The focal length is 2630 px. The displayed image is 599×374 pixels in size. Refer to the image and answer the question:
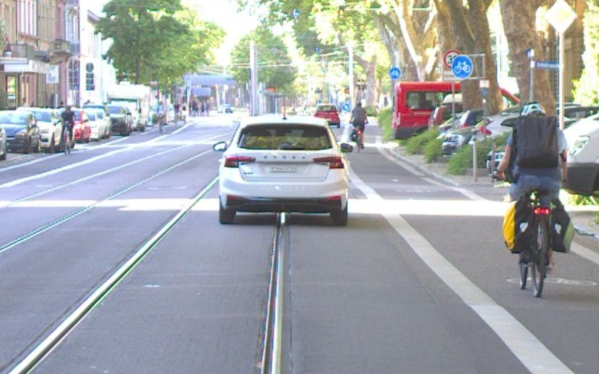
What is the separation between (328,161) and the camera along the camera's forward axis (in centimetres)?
3353

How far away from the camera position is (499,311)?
19.9m

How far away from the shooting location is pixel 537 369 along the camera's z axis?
50.7 feet

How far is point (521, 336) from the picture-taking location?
58.2 ft

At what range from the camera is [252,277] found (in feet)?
76.5

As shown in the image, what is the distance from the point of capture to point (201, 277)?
917 inches

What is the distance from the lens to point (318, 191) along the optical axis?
110ft

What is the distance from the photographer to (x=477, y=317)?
19.4m

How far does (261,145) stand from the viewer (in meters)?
33.8
